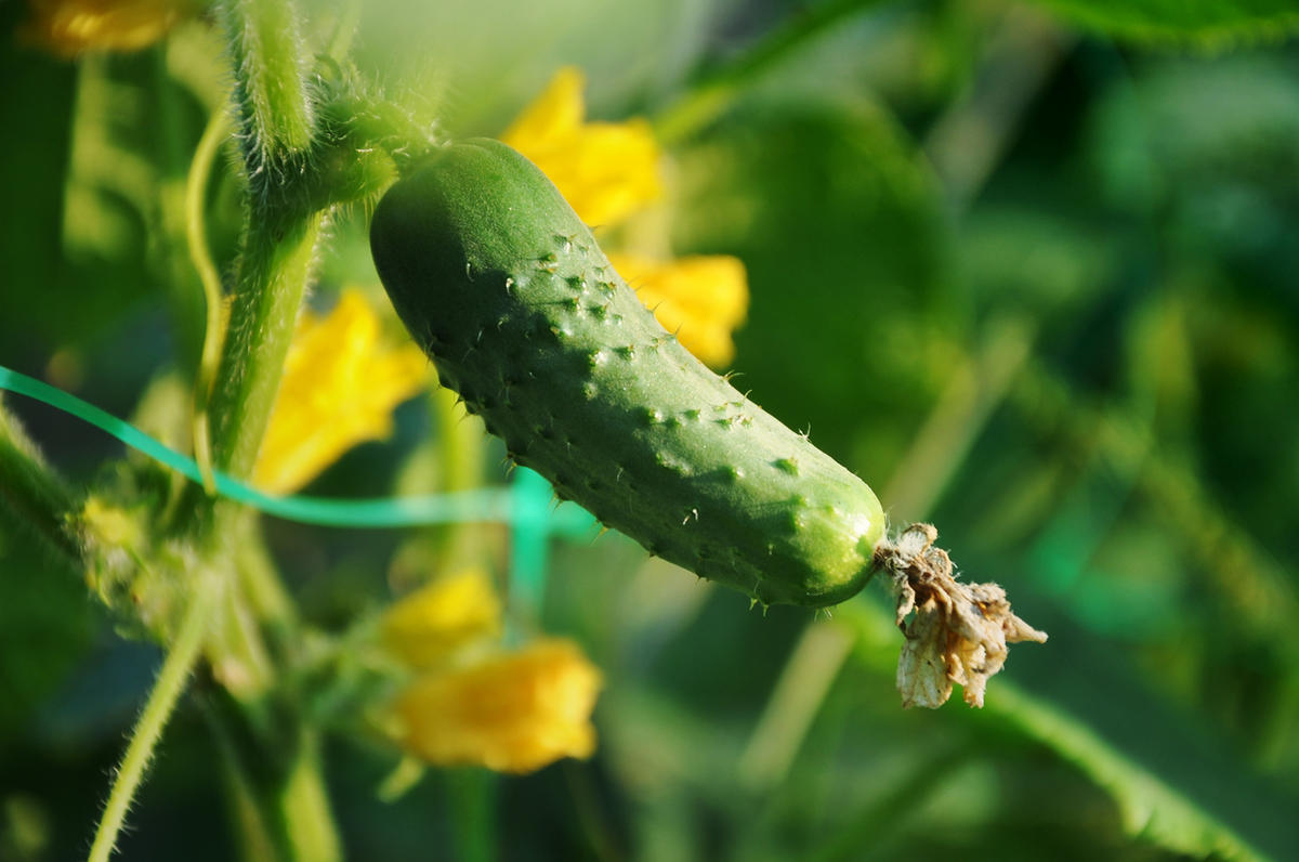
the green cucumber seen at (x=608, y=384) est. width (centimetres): 3
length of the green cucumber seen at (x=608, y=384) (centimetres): 9
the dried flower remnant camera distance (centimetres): 27
